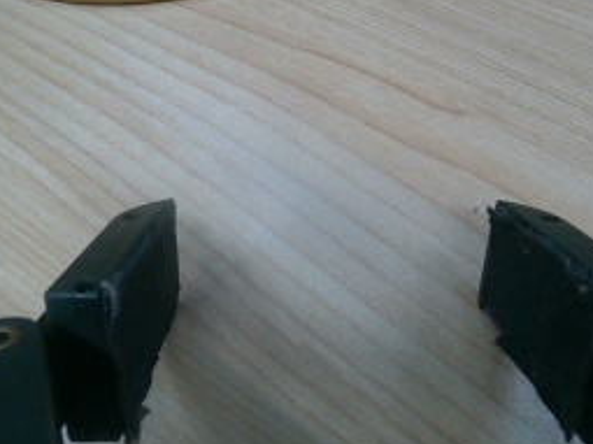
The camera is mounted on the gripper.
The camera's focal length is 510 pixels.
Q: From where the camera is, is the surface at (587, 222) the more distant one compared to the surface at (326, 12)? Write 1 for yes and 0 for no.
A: 0
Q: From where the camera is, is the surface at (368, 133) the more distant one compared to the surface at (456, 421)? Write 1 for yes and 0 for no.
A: 1
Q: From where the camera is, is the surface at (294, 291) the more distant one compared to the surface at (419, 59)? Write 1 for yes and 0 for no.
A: 0
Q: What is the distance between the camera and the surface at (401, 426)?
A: 10.0 centimetres.
